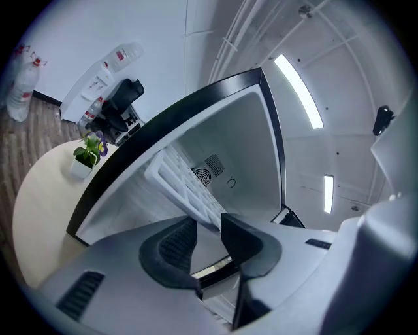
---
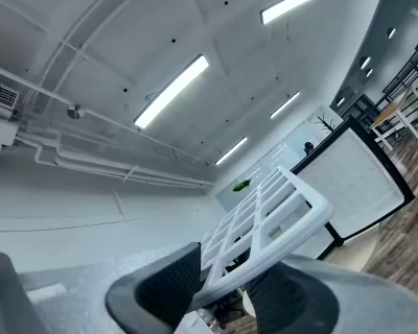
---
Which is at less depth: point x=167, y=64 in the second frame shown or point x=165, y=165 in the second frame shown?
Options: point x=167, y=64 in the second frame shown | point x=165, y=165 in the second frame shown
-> point x=167, y=64 in the second frame shown
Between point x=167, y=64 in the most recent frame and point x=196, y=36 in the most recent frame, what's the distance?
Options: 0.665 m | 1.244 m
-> 0.665 m
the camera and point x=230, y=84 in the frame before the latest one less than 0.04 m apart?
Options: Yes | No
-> No
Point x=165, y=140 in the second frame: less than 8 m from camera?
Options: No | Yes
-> Yes
